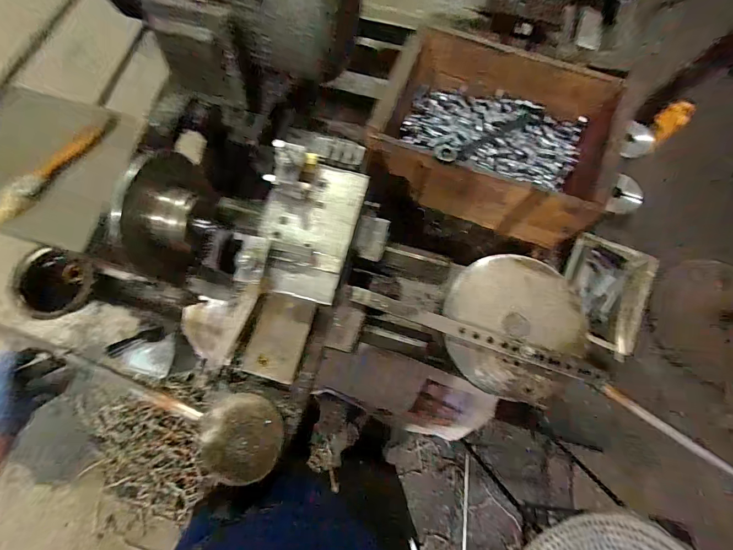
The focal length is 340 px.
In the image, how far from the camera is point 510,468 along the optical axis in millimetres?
1167

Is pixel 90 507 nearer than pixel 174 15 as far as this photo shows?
No

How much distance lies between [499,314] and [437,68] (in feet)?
1.52

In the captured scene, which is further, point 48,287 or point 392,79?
point 48,287

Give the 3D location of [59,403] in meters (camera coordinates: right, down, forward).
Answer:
(-1.100, 0.459, 1.235)

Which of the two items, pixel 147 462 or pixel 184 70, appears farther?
pixel 147 462

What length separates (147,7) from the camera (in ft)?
1.47

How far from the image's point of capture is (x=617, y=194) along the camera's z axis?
0.55 metres

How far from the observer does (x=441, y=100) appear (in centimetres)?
63.4

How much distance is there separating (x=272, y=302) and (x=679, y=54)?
0.87m

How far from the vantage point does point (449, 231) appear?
25.32 inches

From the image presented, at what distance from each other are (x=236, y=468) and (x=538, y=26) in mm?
929

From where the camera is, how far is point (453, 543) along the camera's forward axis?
113.3cm

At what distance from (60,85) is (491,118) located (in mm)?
666

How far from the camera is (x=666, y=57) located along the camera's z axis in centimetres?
67.1

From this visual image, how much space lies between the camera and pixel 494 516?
3.674ft

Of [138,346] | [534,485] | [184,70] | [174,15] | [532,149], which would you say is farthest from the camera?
[534,485]

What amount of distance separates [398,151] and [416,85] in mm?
208

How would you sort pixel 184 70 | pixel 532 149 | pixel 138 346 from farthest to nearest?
pixel 138 346 > pixel 532 149 > pixel 184 70

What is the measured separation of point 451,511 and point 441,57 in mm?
1306

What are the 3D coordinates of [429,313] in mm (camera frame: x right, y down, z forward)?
(87, 53, 476)

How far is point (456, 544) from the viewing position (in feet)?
3.70

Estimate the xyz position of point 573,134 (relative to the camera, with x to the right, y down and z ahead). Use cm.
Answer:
(36.0, -24.4, 60.1)
